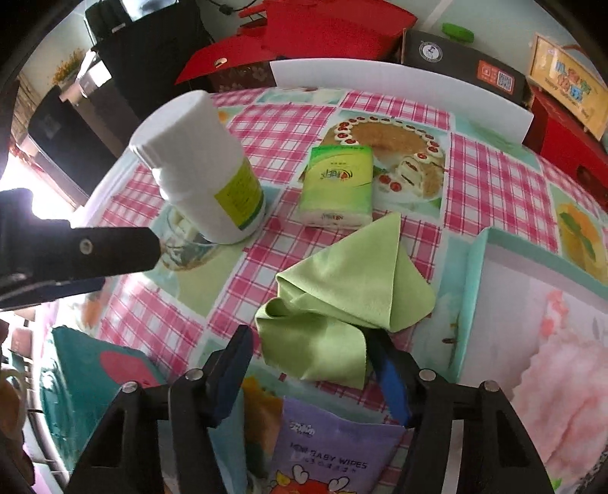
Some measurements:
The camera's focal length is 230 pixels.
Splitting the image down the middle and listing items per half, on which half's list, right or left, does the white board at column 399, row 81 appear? right
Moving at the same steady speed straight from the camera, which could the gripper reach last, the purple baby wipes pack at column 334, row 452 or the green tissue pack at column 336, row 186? the green tissue pack
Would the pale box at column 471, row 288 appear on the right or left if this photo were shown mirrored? left
